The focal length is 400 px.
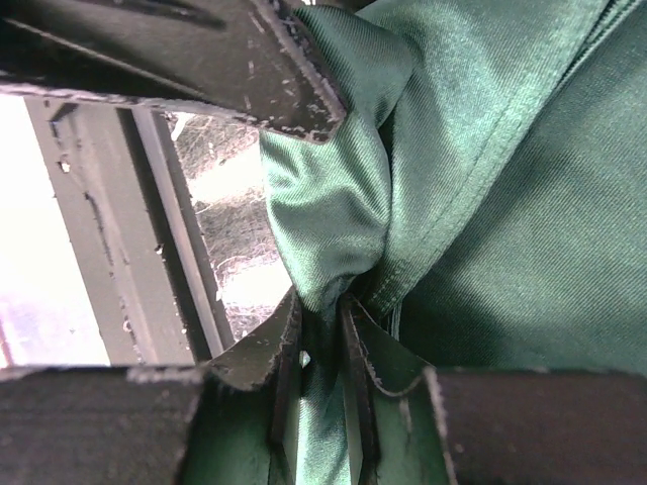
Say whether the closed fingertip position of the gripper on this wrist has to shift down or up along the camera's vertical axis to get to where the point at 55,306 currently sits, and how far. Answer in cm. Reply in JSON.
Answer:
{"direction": "down", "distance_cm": 3.6}

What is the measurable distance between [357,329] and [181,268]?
0.511 feet

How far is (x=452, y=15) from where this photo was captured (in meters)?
0.102

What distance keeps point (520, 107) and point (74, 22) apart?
95 mm

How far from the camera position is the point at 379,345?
0.091m

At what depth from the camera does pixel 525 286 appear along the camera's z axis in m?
0.111

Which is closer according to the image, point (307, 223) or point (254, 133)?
point (307, 223)

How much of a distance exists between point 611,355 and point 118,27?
0.136 metres

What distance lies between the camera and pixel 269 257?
0.176m

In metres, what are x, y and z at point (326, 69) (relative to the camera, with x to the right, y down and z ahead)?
(0.000, -0.040, 0.088)

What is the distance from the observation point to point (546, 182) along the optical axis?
0.337 feet

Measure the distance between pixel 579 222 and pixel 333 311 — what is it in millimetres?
71

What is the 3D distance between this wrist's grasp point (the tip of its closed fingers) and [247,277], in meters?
0.054

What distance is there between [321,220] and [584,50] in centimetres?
7.5

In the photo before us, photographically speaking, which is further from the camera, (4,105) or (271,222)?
(4,105)

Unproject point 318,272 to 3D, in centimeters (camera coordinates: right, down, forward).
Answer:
(-0.2, 0.7, 11.3)

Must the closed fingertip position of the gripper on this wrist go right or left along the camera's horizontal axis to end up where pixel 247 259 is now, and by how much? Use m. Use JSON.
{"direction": "left", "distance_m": 0.036}

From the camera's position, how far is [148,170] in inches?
8.79

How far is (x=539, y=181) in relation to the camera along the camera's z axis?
10.4cm

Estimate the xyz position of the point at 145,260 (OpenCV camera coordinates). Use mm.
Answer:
(-112, 8, 242)

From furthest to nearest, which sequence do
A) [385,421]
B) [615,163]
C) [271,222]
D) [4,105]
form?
1. [4,105]
2. [271,222]
3. [615,163]
4. [385,421]

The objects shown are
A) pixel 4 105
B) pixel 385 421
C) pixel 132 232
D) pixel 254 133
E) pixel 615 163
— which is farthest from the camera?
pixel 4 105

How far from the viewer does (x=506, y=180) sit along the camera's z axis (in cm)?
10.7

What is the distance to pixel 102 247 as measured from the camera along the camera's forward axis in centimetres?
26.8

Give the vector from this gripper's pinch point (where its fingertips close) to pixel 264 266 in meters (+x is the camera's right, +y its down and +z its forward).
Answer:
(-0.027, -0.011, 0.030)

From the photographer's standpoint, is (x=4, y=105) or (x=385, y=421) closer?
(x=385, y=421)
